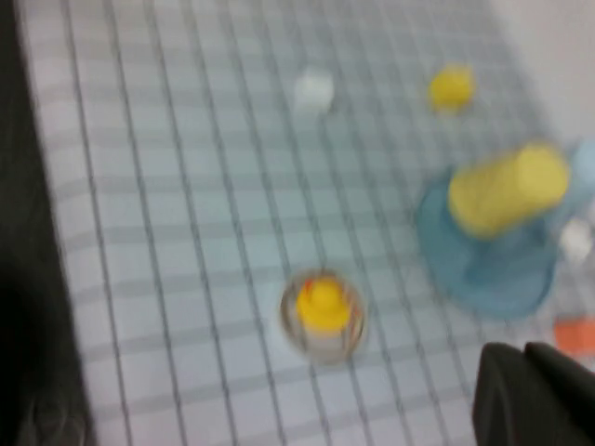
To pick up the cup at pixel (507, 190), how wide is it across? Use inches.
roughly 2.4 inches

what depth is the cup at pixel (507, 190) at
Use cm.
That's 48.3 centimetres.

